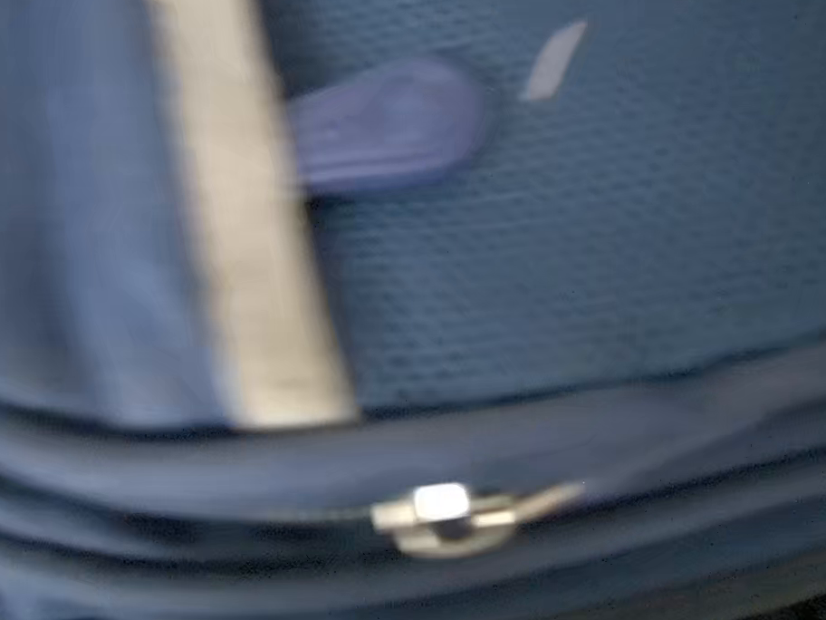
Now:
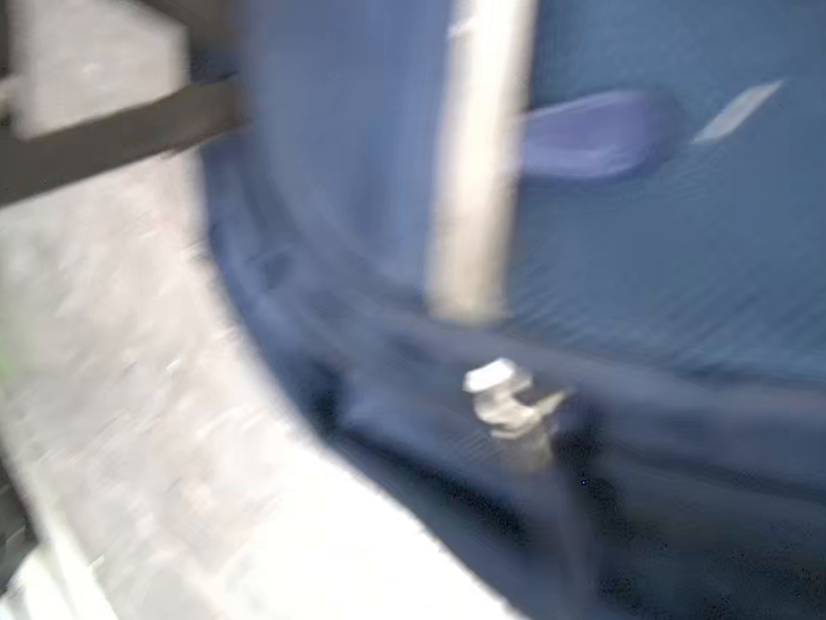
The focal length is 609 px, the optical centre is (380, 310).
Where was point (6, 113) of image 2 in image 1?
moved
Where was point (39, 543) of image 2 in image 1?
out of view
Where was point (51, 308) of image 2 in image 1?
out of view
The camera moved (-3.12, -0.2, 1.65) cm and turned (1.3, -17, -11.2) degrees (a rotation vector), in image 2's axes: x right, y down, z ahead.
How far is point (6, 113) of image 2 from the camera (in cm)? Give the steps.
Same point in image 1: it moved, so can't triangulate
Depth by eye ~ 11.2 cm
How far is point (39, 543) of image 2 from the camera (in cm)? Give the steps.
Same point in image 1: out of view, so can't triangulate
Depth by eye ~ 28.0 cm
